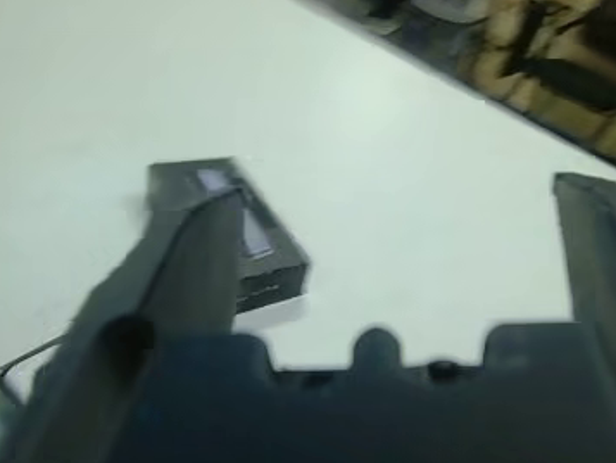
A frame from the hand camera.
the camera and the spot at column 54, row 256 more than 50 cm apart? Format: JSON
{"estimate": false}
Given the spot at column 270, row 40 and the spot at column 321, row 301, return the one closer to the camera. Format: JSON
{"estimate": "spot at column 321, row 301"}
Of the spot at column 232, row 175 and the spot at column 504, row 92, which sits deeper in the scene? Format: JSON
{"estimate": "spot at column 504, row 92"}
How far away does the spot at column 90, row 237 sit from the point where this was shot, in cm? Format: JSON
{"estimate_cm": 32.2}
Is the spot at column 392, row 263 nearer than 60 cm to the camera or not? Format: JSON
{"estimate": true}
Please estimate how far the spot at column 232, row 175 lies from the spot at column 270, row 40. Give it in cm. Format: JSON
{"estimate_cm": 33.5}
